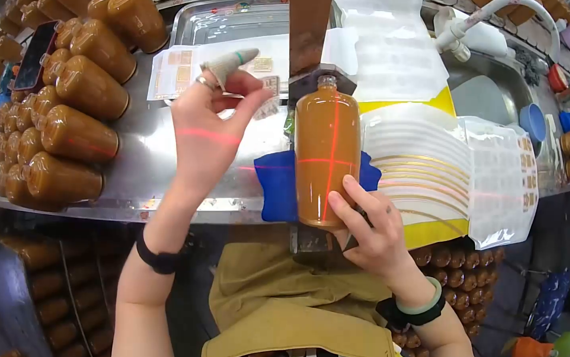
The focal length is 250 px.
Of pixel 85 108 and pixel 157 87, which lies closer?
pixel 85 108

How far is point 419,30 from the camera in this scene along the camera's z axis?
420 mm

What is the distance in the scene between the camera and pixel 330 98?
0.29m

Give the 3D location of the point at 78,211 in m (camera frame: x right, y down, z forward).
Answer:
(-0.465, 0.074, 0.406)

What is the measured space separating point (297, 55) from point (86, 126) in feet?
1.20

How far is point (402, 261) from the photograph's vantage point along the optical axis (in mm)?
285

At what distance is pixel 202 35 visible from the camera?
423 millimetres

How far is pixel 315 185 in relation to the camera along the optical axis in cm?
30.3

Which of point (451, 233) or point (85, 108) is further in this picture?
point (451, 233)

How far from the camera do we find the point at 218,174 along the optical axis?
9.26 inches

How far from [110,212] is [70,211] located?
0.14 metres

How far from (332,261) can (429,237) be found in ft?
0.65

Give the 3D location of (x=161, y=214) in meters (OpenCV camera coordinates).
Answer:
(-0.129, 0.038, 0.233)

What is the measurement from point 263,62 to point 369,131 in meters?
0.23

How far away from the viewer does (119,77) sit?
403 millimetres

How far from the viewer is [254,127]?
433mm

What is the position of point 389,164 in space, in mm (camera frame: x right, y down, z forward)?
(174, -23, 383)

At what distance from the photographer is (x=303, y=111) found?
0.30m

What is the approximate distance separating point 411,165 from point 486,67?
55.3 centimetres

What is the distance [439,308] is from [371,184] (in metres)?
0.23
